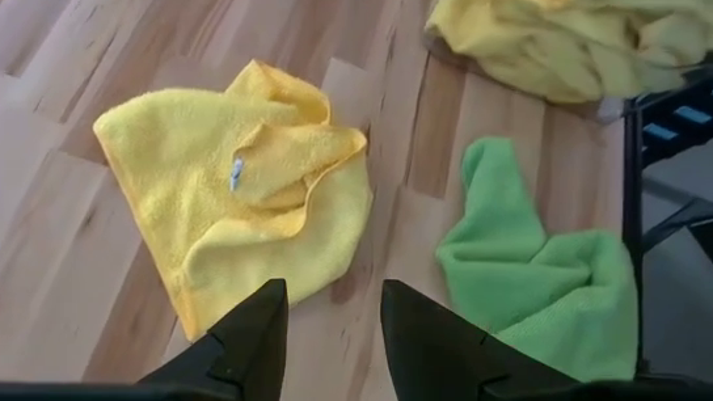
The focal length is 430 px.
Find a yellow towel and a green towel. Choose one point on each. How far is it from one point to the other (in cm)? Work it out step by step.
Yellow towel: at (239, 185), depth: about 30.9 cm
Green towel: at (547, 283), depth: about 31.8 cm
Gap in the image plane: about 24.2 cm
Depth gap = 31.8 - 30.9 = 0.9 cm
Straight-line distance = sqrt(gap in the image plane^2 + depth gap^2) = sqrt(24.2^2 + 0.9^2) = 24.2 cm
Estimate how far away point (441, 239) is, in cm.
35.9
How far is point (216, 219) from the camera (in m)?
0.32
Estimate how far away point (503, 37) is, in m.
0.37
